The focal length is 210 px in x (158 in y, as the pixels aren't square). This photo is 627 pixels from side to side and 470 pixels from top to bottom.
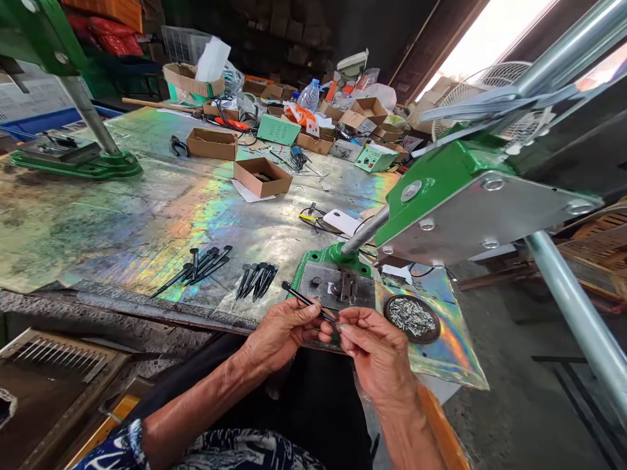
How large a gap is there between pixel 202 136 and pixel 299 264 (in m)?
0.668

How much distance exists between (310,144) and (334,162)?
0.136 meters

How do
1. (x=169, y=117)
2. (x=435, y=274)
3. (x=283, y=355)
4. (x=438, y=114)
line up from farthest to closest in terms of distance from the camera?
(x=169, y=117) → (x=435, y=274) → (x=283, y=355) → (x=438, y=114)

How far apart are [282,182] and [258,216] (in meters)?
0.165

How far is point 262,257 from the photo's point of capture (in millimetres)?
461

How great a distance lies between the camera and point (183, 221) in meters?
0.462

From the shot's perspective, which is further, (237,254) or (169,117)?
(169,117)

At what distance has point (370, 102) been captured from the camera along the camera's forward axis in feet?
3.506

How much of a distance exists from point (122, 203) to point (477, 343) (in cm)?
178.1

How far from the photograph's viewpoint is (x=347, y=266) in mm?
475

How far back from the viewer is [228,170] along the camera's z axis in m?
0.647

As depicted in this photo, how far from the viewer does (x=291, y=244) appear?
1.669ft

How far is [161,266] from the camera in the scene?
37.0 cm

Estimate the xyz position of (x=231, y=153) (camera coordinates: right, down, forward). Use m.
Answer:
(-0.281, -0.367, 0.673)

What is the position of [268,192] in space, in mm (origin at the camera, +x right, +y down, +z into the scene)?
(-134, -163, 586)

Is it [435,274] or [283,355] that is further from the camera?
[435,274]

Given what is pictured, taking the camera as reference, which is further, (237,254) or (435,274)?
(435,274)

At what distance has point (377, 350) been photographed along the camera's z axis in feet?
0.705

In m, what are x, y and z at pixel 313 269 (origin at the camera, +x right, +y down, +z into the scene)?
(-0.001, 0.094, 0.419)

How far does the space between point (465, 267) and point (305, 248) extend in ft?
4.792

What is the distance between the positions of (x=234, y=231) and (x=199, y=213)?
0.382ft

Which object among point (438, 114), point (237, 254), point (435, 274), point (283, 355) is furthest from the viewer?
point (435, 274)

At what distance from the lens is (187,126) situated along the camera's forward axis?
76.4 centimetres
